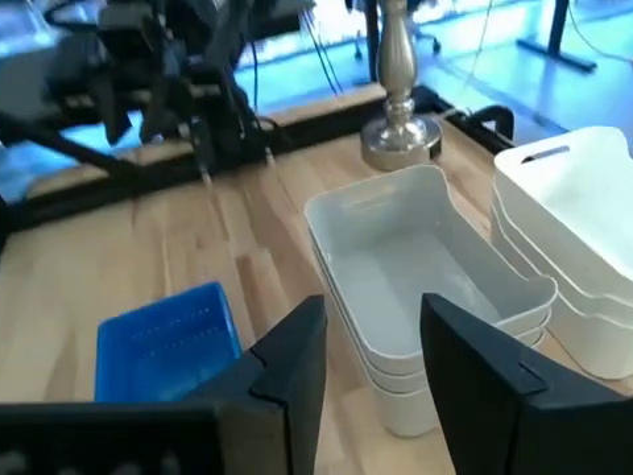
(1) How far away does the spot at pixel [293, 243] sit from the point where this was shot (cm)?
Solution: 55.6 centimeters
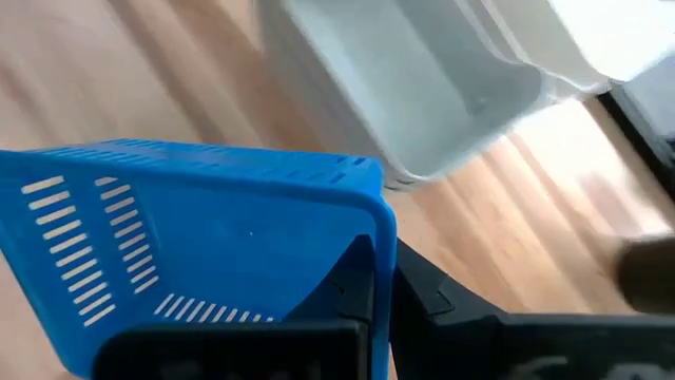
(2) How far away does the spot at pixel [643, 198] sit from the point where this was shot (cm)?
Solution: 40.8 centimeters
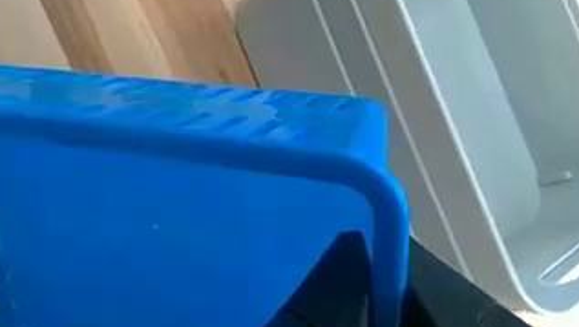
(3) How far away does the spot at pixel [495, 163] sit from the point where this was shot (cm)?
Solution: 36.4 centimeters
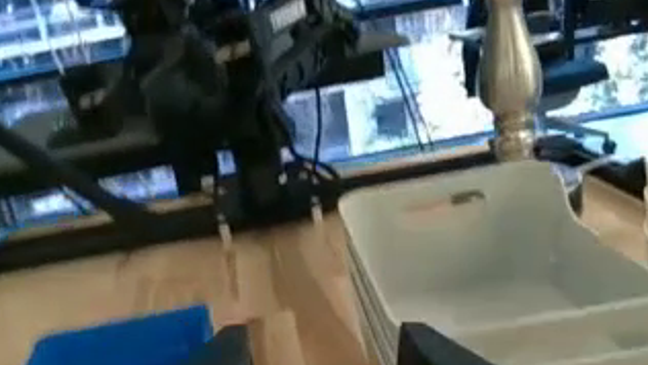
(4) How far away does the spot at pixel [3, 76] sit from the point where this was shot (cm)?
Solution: 341.4 centimeters
